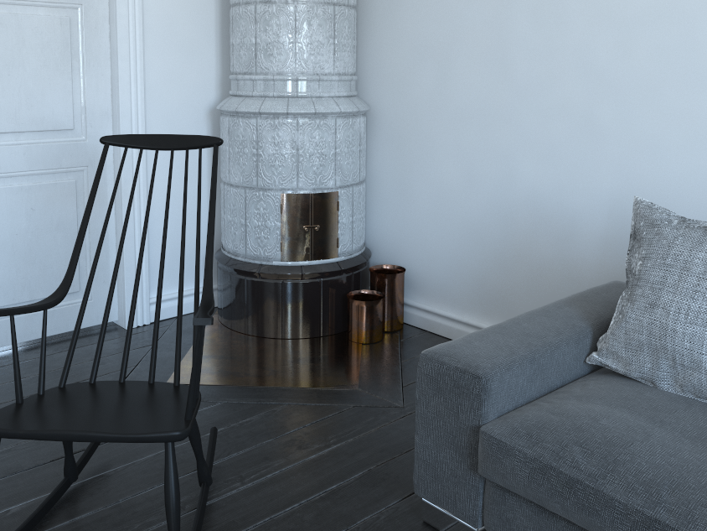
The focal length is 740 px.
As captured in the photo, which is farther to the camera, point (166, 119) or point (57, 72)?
point (166, 119)

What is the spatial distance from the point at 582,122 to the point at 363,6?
4.33ft

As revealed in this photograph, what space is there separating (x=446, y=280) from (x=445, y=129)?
2.27ft

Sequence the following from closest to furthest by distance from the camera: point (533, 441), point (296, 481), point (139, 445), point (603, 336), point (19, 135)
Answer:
point (533, 441), point (603, 336), point (296, 481), point (139, 445), point (19, 135)

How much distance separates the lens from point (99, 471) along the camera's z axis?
7.68 ft

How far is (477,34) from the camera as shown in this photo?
9.97 ft

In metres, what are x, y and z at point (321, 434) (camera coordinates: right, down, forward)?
(-0.11, 0.56, 2.58)

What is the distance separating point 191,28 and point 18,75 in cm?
83

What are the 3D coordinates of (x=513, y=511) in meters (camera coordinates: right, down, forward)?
(0.38, 0.57, 1.85)

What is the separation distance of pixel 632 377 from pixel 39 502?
168 cm

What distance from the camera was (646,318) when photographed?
1983 mm

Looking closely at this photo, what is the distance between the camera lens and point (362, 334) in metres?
3.36

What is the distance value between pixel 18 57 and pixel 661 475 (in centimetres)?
278

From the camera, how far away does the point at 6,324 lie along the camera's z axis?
3217 mm

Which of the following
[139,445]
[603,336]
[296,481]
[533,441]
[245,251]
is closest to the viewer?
[533,441]

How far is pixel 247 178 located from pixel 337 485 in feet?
4.96

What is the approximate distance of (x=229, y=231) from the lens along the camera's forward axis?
3462mm

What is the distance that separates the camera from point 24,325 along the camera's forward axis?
327 cm

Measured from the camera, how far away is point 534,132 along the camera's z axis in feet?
9.61

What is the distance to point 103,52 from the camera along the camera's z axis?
3.22 meters

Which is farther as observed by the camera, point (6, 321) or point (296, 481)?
point (6, 321)

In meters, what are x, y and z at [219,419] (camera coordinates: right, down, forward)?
(-0.47, 0.53, 2.67)

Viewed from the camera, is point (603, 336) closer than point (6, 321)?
Yes
